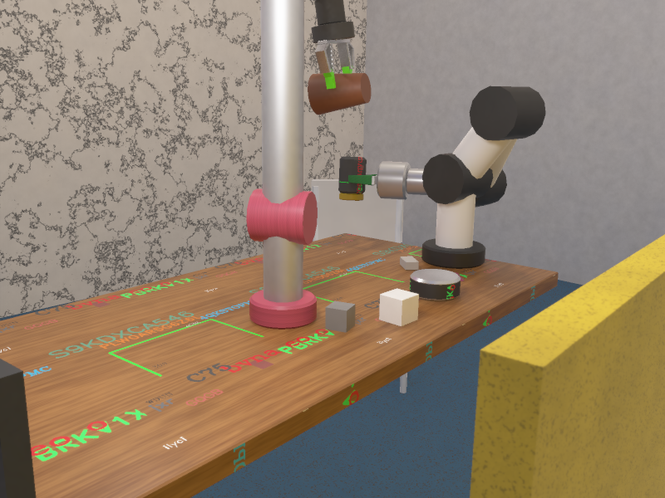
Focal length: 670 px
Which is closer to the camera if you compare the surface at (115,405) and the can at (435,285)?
The surface at (115,405).
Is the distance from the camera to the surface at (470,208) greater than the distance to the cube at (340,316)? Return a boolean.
True
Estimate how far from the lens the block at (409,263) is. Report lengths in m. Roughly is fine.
1.3 metres.
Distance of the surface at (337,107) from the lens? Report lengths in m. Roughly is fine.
1.2 metres.
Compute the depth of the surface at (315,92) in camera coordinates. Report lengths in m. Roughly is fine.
1.2 metres.
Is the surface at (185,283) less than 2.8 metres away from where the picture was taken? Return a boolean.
True
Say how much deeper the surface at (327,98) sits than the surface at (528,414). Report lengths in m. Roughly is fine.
1.0 metres.
